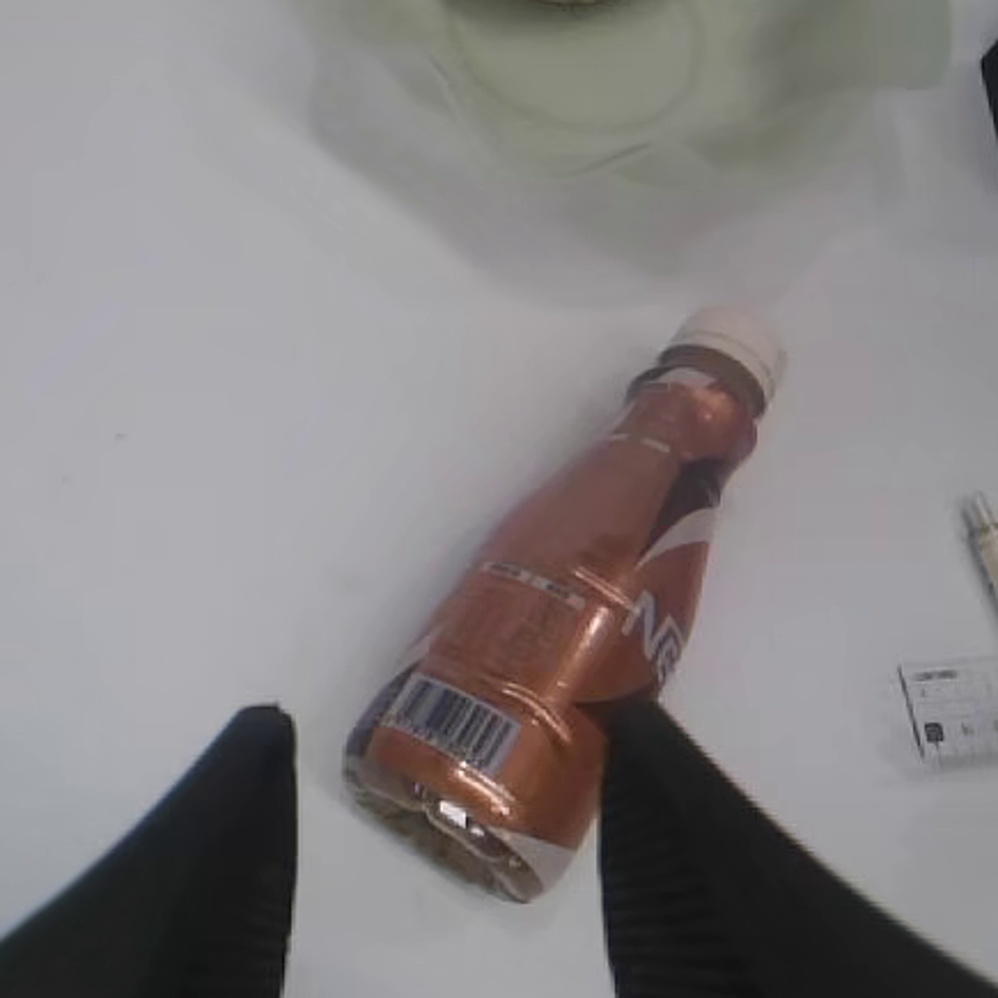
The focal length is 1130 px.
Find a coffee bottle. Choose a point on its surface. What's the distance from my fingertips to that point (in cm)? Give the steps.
Where the fingertips would meet: pixel (452, 785), depth ≈ 12.0 cm
Coffee bottle: pixel (574, 636), depth ≈ 24.9 cm
Ahead = object depth − fingertip depth = 24.9 − 12.0 = 12.9 cm
Right of the fingertips ≈ 2.9 cm
Down from the fingertips ≈ 0.1 cm
Distance = √(ahead² + right² + down²) = √(12.9² + 2.9² + 0.1²) = 13.2 cm
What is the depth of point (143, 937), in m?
0.08
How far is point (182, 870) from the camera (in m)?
0.09
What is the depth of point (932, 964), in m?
0.07
